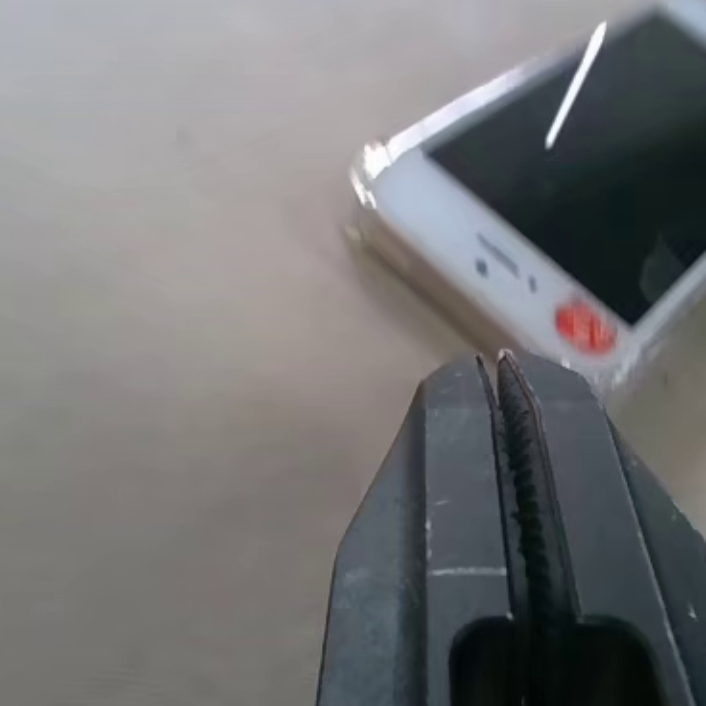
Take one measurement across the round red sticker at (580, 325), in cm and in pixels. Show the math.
Real size ≈ 1.1 cm
Edge pixels: (559, 309), (611, 348)
Size in the image = √((611 - 559)² + (348 - 309)²) = 65 px
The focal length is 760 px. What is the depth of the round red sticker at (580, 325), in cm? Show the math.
Depth = focal length · real size / size in the image = 760 · 1.1 / 65 = 12.9 cm
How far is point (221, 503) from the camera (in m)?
0.104
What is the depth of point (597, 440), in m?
0.071
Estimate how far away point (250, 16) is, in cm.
17.1
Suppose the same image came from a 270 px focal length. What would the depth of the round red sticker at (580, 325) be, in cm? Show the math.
Depth = focal length · real size / size in the image = 270 · 1.1 / 65 = 4.6 cm
